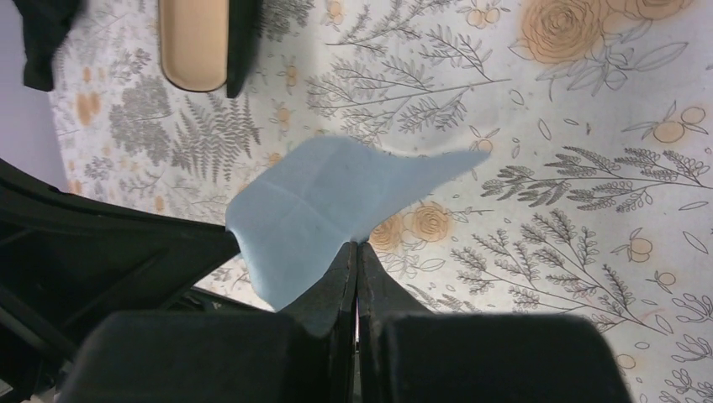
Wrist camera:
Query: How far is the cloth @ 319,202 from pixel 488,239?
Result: 123 mm
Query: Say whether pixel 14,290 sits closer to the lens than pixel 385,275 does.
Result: No
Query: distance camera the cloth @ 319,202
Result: 174 mm
